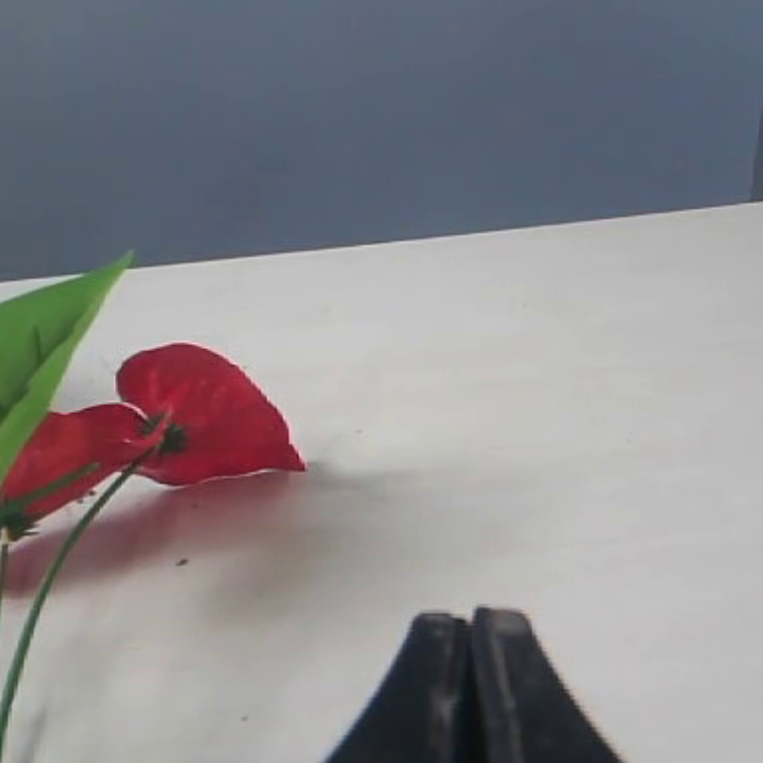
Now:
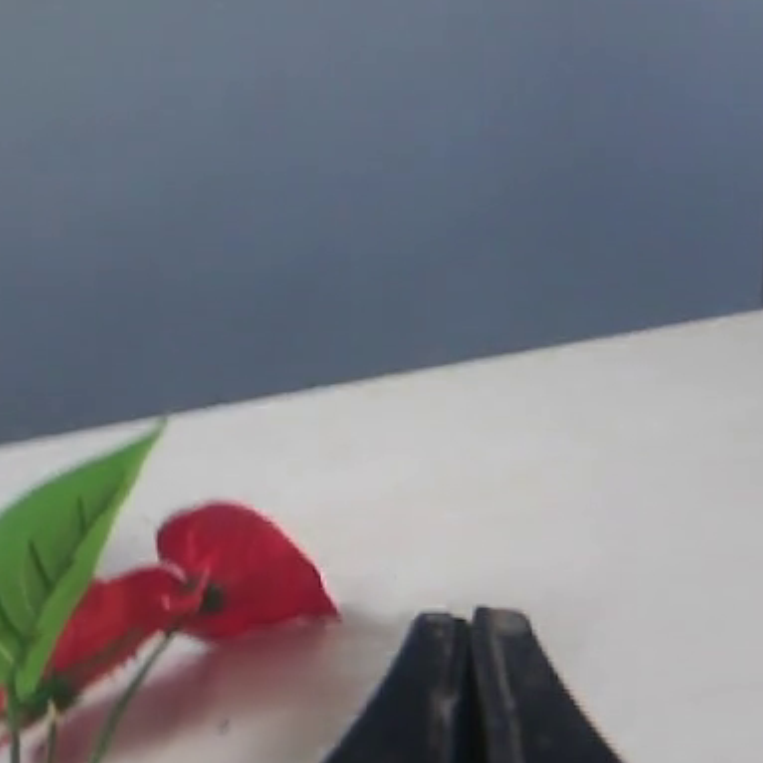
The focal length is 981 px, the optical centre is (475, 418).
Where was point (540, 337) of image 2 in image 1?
[523, 216]
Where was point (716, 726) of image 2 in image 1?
[674, 597]
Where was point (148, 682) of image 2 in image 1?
[104, 515]
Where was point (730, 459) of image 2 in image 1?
[709, 344]
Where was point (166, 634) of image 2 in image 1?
[125, 472]
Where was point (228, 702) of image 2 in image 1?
[186, 545]
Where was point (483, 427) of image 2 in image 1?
[460, 295]
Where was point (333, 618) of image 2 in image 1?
[299, 471]
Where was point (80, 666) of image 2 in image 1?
[34, 496]
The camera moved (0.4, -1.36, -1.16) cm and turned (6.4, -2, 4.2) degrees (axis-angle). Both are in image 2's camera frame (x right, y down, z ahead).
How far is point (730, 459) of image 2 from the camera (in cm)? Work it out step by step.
Same point in image 1: (709, 344)
Lens distortion: small
Corrected for the turn = (709, 344) rotated by (-6.4, 2, -4.2) degrees = (743, 435)
Parallax in y = 435 - 459 = -24 px
Pixels from centre = 435 - 418 = 17 px
Depth = (focal length * move down - pixels from centre * move ahead) / parallax = (981 * (-1.36) - 17 * (-1.16)) / (-24) = (-1334.16 - (-19.72)) / (-24) = -1314.44 / (-24) = 54.8 cm
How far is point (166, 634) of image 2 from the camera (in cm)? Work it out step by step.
Same point in image 1: (125, 472)
Lens distortion: small
Corrected for the turn = (125, 472) rotated by (-6.4, 2, -4.2) degrees = (167, 606)
Parallax in y = 606 - 634 = -28 px
Pixels from centre = 606 - 418 = 188 px
Depth = (focal length * move down - pixels from centre * move ahead) / parallax = (981 * (-1.36) - 188 * (-1.16)) / (-28) = (-1334.16 - (-218.08)) / (-28) = -1116.08 / (-28) = 39.9 cm
